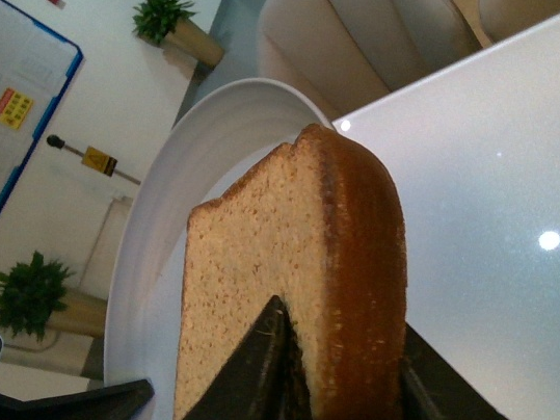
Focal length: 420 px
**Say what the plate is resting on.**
The plate is resting on a shiny white table.

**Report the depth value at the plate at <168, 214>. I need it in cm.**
25.3cm

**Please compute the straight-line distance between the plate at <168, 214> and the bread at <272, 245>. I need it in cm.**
15.9cm

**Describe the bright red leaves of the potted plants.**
The leaves are green, not red.

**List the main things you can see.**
There is a slice of bread, a white plate, a white table, beige chairs, potted plants and a blue-edged board on the wall.

